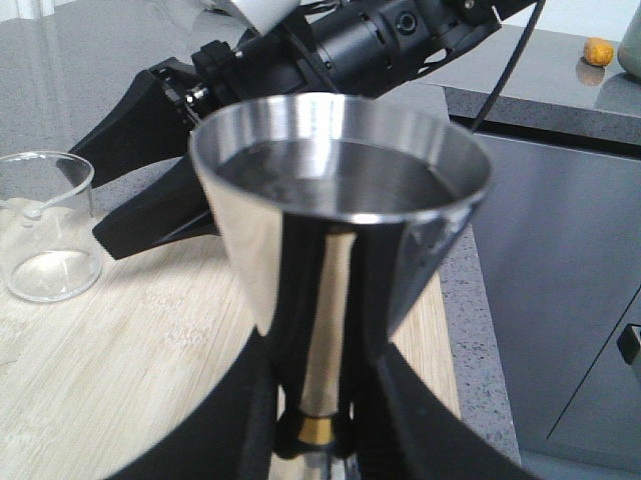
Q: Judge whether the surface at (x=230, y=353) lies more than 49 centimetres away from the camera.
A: no
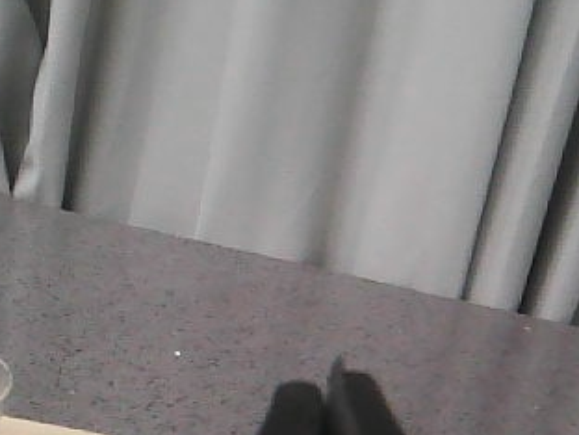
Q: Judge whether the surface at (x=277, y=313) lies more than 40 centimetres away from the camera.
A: yes
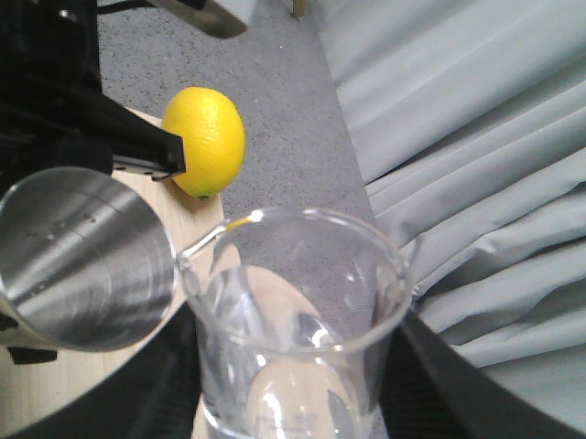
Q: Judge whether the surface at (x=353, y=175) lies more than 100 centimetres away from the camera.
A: no
